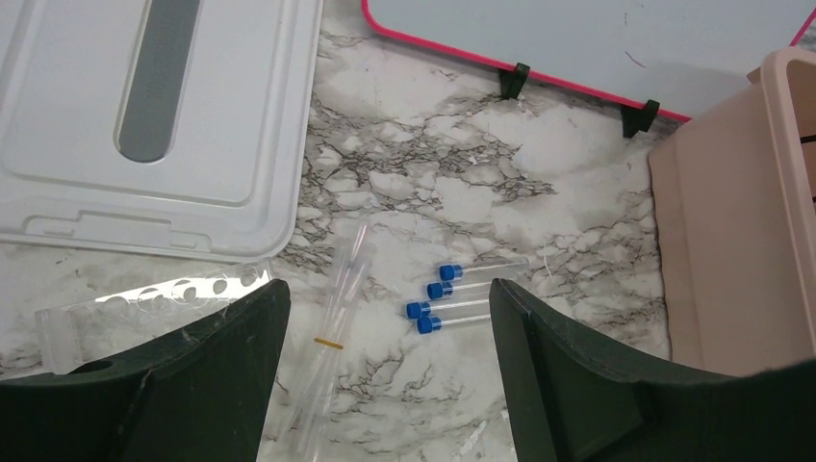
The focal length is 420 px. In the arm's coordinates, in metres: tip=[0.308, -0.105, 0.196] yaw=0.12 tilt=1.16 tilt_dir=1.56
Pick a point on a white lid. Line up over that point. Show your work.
White lid: at (97, 63)
Spot straight below the gripper: (330, 321)
Offset right in the image ≈ -0.175 m
Offset up in the image ≈ 0.174 m
Image right, in the arm's axes = (cos(yaw), sin(yaw)) = (cos(0.12), sin(0.12)) = (0.993, 0.120)
Image up, in the arm's axes = (-sin(yaw), cos(yaw)) = (-0.120, 0.993)
Move = offset right × image right + offset up × image up = -0.175 × (0.993, 0.120) + 0.174 × (-0.120, 0.993) = (-0.195, 0.152) m
New position = tip + move = (0.308, -0.105) + (-0.195, 0.152) = (0.113, 0.047) m
Distance to move = √((-0.195)² + 0.152²) = 0.247 m
Already lined up (within 0.02 m)? 0.247 ≥ 0.02, so no
